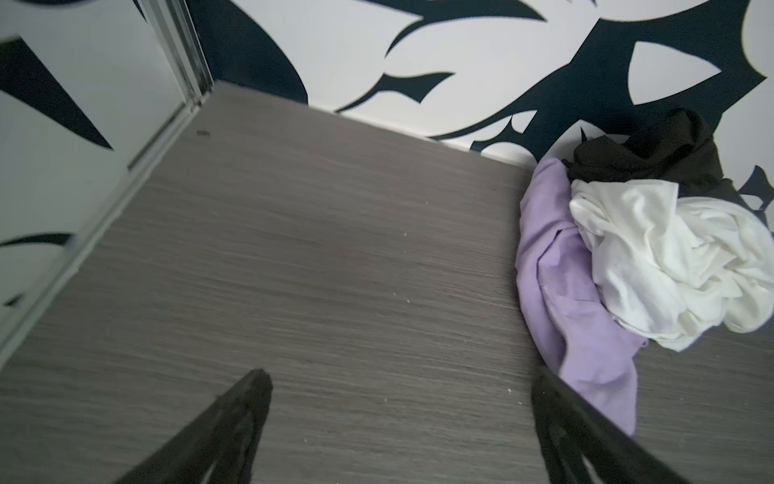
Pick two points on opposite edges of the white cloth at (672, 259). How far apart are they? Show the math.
True size ≈ 17.1 cm
Opposite edges: (672, 182), (672, 349)
Size in pixels = 349 − 182 = 167 px
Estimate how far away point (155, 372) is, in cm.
20.5
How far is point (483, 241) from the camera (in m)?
0.336
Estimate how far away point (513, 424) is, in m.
0.238
